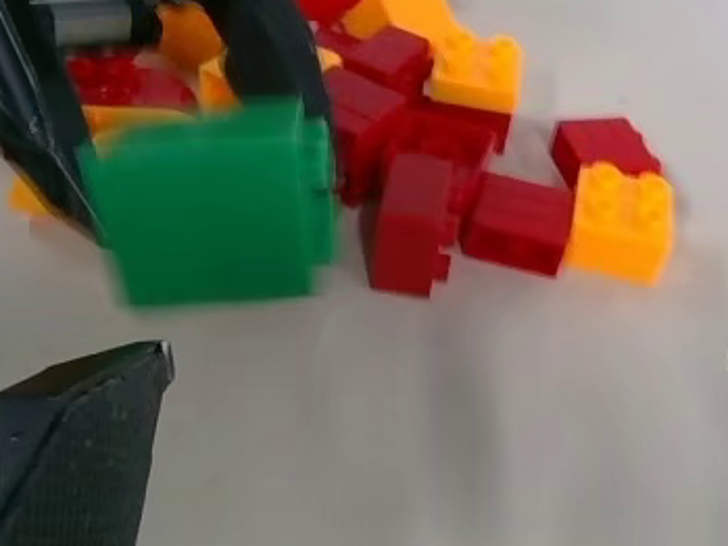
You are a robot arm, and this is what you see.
**Question:** State how much farther from the camera point (572, 140) is than point (186, 290). (in mm)
**Answer:** 129mm

**Question:** What is the depth value of point (282, 242) (mm)?
**Answer:** 156mm

**Question:** Please tell me the depth of point (84, 424) as seen from the camera. (in mm)
**Answer:** 78mm

**Question:** From the camera's viewpoint, is point (251, 174) closer in than point (593, 386)? Answer yes or no.
**Answer:** yes

**Question:** At what distance from the camera does point (495, 340) appear (mm)?
**Answer:** 242mm

